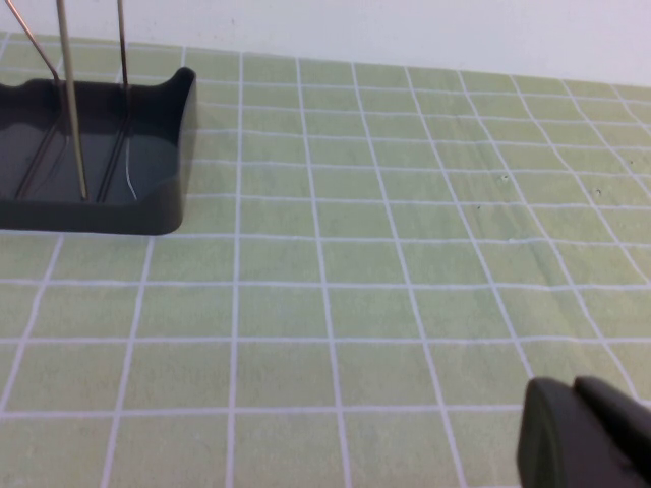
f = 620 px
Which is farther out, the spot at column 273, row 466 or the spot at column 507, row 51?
The spot at column 507, row 51
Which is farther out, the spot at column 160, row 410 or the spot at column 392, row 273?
The spot at column 392, row 273
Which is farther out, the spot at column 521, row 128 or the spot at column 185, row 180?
The spot at column 521, row 128
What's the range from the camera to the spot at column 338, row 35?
54.0 cm
